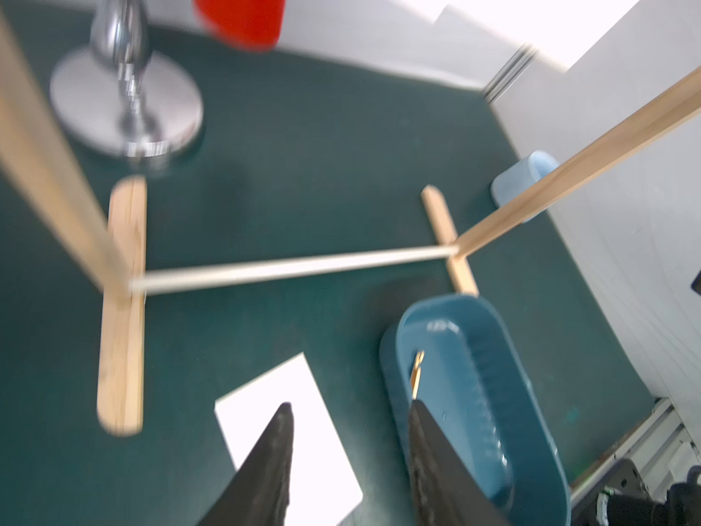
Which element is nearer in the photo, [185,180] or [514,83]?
[185,180]

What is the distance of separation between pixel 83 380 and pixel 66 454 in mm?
50

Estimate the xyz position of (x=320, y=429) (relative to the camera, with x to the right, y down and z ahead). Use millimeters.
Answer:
(-30, 159, 306)

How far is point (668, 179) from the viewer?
51.7 cm

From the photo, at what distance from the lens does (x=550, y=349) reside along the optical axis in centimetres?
48.2

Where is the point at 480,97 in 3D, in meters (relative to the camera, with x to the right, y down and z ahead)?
(0.322, -0.385, 0.715)

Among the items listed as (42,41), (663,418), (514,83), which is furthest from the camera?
(514,83)

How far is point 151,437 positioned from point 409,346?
0.906ft

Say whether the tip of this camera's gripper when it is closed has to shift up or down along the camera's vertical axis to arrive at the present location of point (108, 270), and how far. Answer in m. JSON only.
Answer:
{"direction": "up", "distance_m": 0.043}

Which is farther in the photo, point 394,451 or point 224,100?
point 224,100

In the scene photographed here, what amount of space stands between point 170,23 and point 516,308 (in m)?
0.66

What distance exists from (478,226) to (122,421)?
17.19 inches

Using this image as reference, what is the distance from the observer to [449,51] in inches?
24.27

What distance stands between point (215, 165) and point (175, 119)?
0.06 metres

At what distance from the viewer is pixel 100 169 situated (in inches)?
12.03

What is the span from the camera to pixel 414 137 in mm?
549

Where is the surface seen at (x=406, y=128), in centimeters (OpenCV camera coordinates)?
(10.6, -23.9, 55.1)

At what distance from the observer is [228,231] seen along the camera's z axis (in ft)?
1.12

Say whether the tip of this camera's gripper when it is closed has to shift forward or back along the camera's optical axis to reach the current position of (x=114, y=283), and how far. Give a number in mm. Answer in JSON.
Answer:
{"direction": "forward", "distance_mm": 142}

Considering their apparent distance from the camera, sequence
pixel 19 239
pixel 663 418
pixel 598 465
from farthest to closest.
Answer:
pixel 663 418, pixel 598 465, pixel 19 239

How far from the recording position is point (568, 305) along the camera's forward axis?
21.27 inches

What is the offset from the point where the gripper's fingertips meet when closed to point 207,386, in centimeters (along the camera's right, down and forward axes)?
(-13.5, 6.1, 18.4)

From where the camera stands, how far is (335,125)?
1.569ft

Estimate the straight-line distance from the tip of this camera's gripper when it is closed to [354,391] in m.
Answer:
0.25

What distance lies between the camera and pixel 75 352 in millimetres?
251

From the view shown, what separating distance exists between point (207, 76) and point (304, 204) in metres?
0.22
